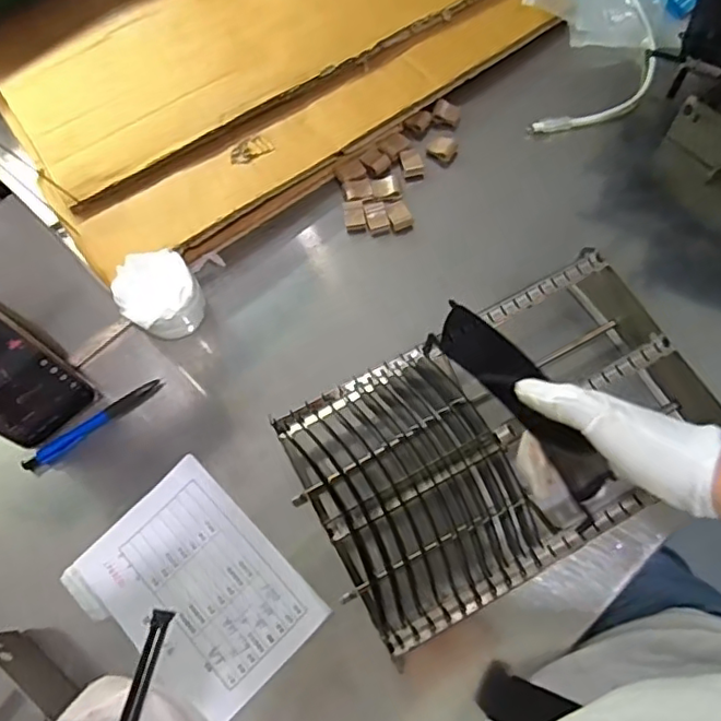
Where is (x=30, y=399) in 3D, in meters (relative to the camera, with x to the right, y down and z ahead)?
(-0.267, 0.031, 0.506)

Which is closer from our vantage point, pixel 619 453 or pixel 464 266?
pixel 619 453

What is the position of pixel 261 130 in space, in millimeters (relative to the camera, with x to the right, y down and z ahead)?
(-98, -228, 623)

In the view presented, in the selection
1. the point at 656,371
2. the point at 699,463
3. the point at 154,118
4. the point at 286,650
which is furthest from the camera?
the point at 154,118

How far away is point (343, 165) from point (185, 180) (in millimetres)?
155

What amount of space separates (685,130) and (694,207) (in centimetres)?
8.2

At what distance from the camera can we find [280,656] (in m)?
0.480

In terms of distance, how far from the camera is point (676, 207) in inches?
25.91

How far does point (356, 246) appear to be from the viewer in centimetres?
61.5

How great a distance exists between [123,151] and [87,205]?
0.066 m

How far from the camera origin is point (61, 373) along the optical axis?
521 millimetres

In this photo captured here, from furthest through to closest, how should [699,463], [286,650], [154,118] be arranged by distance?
[154,118], [286,650], [699,463]

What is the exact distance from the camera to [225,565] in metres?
0.504

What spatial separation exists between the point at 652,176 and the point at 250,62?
1.421 ft

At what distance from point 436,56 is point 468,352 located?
35.9cm

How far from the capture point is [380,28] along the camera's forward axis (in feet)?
2.125

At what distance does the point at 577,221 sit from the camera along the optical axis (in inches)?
26.77

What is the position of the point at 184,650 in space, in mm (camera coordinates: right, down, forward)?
(-136, 224, 484)

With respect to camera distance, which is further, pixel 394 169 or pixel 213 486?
pixel 394 169

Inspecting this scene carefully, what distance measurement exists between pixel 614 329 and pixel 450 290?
161 millimetres

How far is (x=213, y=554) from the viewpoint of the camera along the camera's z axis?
508mm

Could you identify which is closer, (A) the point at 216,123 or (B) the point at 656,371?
(B) the point at 656,371

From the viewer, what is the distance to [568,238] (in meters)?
0.680
